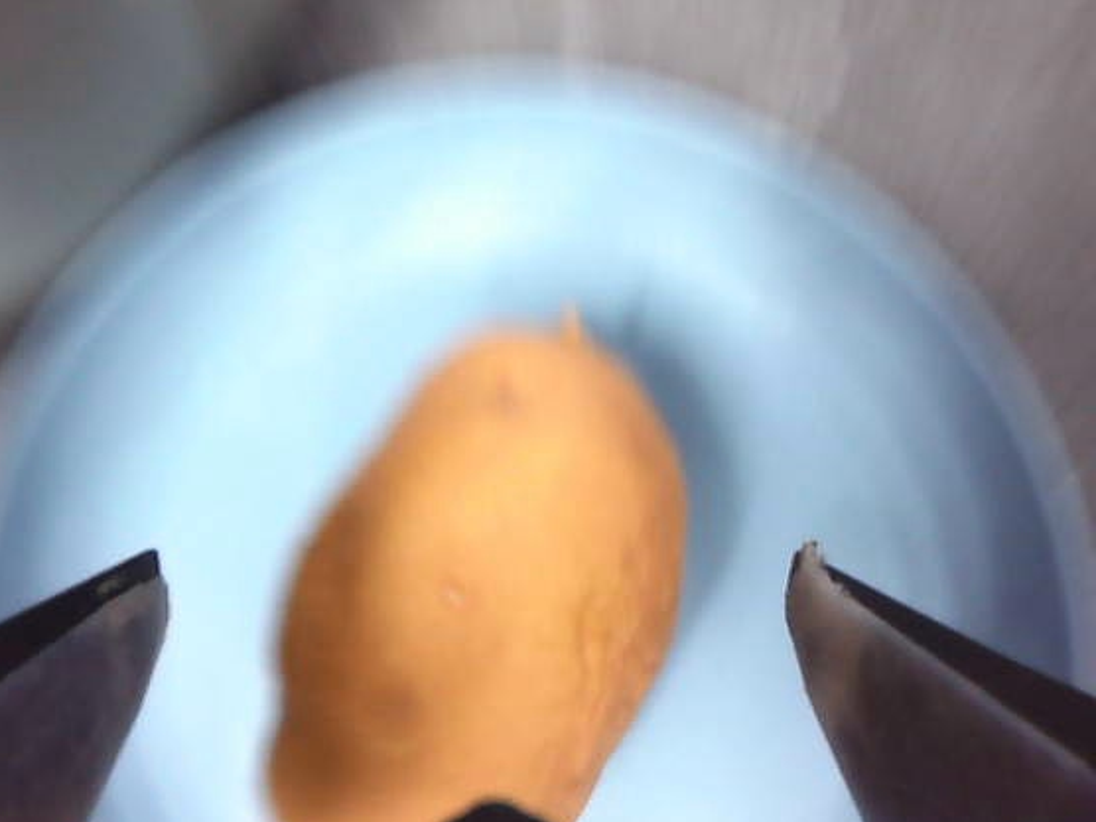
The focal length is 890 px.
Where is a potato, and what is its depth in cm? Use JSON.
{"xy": [485, 606], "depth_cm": 12.4}
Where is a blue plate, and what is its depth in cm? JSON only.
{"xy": [821, 288], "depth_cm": 17.4}
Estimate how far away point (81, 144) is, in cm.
15.5
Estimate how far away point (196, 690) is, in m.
0.18
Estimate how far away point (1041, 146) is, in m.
0.18
